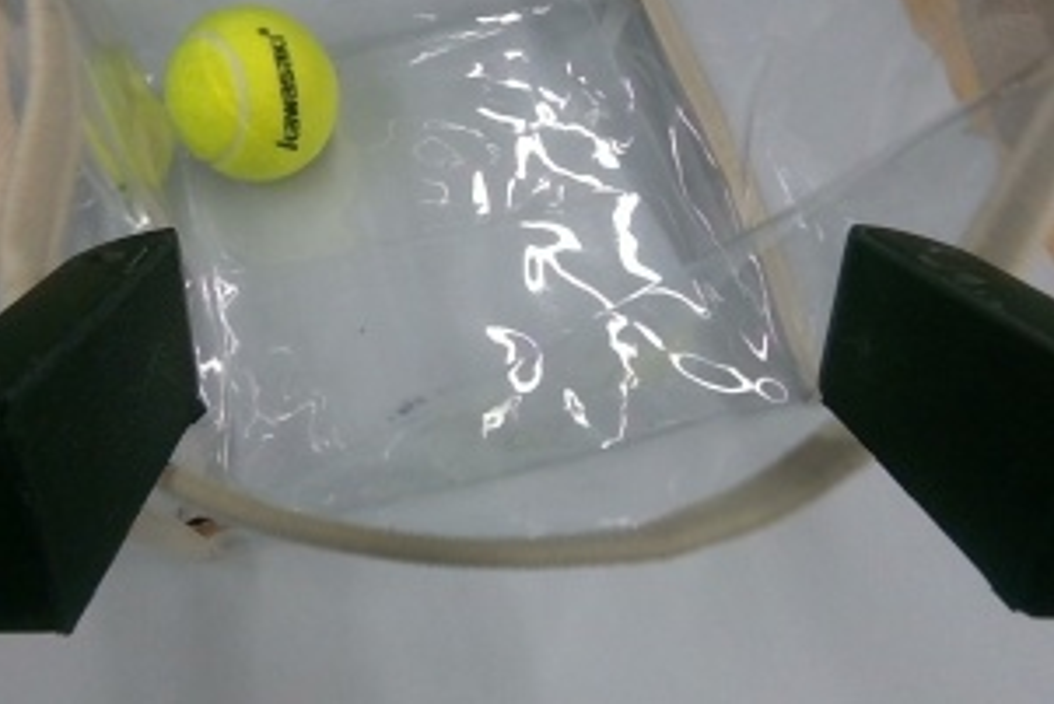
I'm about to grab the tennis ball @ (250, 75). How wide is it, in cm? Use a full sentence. The breadth of the tennis ball @ (250, 75) is about 6.4 centimeters.
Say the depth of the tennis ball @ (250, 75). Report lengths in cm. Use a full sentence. From where the picture was taken, the tennis ball @ (250, 75) is about 27.7 centimeters away.
